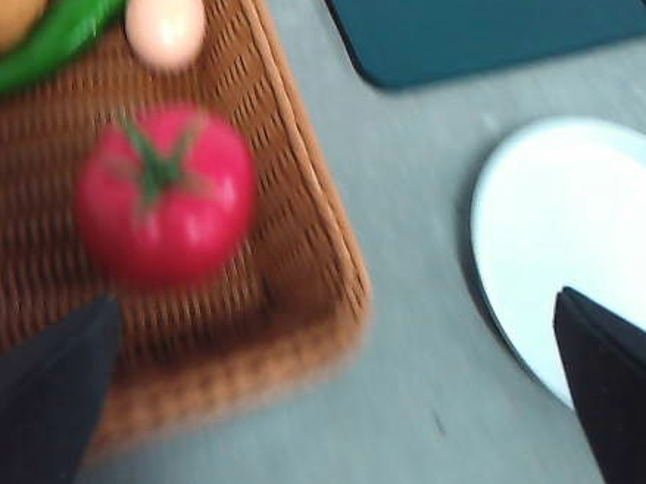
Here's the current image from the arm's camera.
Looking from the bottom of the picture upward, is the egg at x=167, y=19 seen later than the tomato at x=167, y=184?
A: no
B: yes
B
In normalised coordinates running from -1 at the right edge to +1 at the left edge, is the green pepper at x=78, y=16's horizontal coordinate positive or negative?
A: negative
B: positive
B
